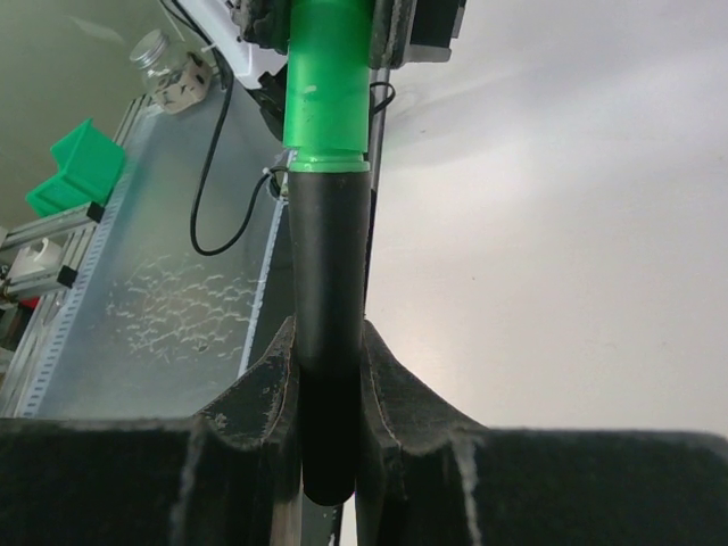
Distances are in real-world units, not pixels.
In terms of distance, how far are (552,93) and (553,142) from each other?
6.4 centimetres

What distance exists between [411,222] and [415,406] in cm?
41.4

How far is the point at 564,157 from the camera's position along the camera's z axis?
0.447 m

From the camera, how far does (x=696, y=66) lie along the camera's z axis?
0.432m

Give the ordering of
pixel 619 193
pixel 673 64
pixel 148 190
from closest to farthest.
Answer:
pixel 619 193, pixel 673 64, pixel 148 190

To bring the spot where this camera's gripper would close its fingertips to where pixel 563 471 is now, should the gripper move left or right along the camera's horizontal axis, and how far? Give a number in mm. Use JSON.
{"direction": "right", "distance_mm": 24}

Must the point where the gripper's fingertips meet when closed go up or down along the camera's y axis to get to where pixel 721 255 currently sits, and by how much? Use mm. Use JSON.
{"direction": "up", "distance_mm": 29}

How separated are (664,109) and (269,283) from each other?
1.322ft

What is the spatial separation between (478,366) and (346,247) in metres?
0.314

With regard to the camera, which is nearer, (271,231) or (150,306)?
(271,231)

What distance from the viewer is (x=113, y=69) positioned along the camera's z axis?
61.57 inches

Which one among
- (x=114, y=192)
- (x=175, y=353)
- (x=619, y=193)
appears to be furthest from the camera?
(x=114, y=192)

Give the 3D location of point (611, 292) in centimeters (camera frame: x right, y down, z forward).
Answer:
(18.2, 1.5, 37.0)

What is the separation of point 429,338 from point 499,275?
7.9 centimetres

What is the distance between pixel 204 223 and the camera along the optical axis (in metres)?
0.648

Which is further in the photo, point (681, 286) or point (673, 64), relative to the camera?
point (673, 64)

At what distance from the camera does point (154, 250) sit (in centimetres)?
67.1

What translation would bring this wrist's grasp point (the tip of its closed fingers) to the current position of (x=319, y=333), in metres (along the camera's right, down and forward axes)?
(0.001, -0.004, -0.047)

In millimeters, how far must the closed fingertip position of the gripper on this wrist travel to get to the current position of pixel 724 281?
318

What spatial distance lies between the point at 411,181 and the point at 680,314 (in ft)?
0.888

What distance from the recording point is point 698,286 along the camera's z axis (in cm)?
34.7

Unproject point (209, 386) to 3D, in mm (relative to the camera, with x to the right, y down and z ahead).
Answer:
(-161, 118, 500)

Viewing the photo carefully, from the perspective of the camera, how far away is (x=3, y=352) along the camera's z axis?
1764 millimetres

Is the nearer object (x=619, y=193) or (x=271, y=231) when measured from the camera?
(x=619, y=193)

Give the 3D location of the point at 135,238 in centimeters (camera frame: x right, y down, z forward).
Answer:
(-34.0, -5.1, 70.9)

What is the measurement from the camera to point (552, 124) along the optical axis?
0.472m

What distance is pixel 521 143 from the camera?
0.476 metres
